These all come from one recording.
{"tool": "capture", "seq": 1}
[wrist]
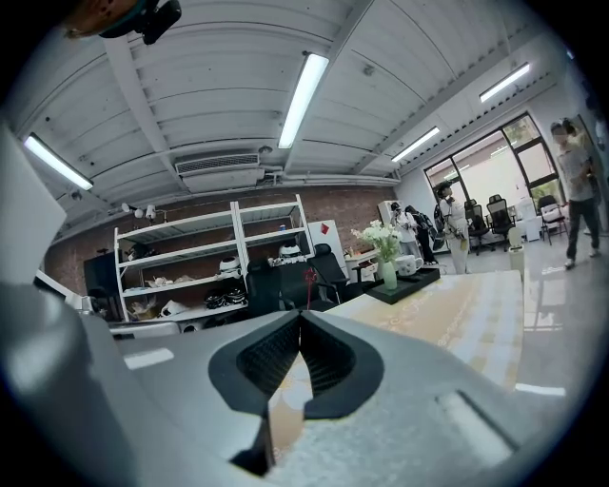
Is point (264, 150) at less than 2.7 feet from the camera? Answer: No.
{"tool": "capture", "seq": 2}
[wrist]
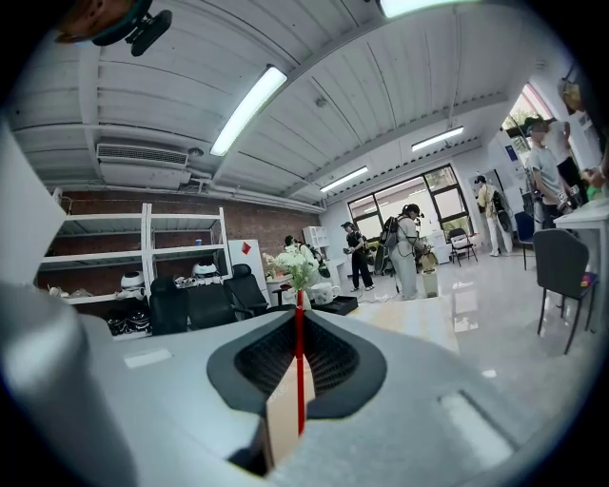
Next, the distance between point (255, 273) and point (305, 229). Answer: 7.8 feet.
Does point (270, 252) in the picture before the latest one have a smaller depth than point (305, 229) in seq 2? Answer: Yes.
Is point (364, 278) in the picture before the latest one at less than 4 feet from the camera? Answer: No.
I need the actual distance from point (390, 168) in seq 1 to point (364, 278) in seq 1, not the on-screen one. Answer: 11.3 feet.
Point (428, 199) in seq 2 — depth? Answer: 10.1 feet.
